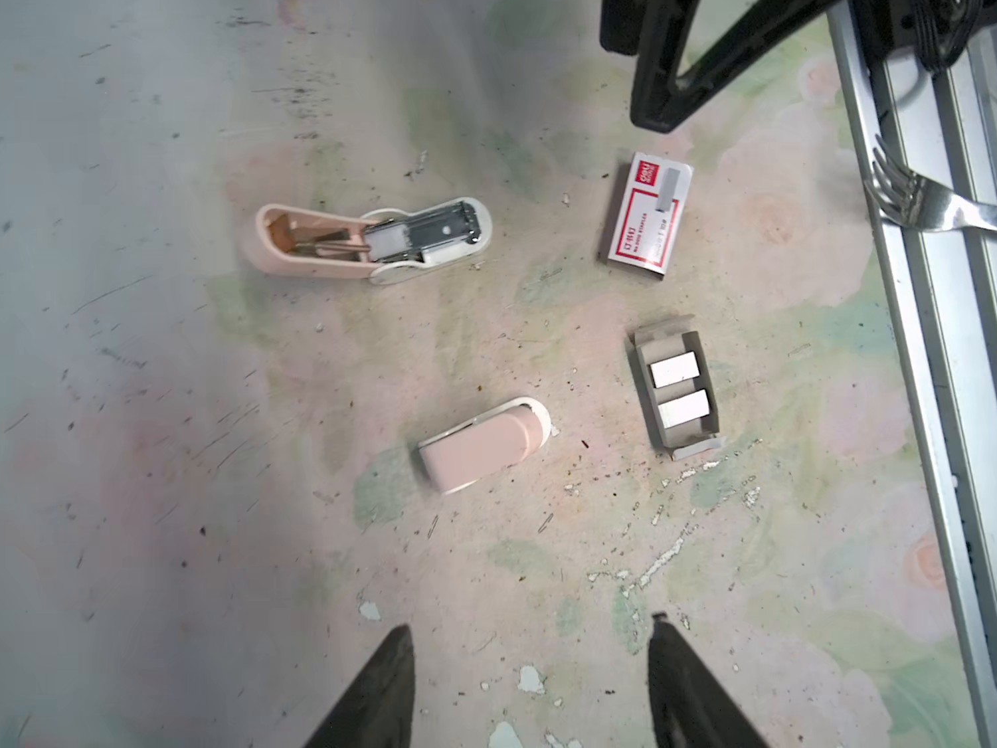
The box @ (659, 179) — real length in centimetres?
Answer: ~5.2 centimetres
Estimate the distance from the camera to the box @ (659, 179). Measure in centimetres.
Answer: ~22.1 centimetres
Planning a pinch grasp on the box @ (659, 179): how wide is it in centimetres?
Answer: ~3.0 centimetres
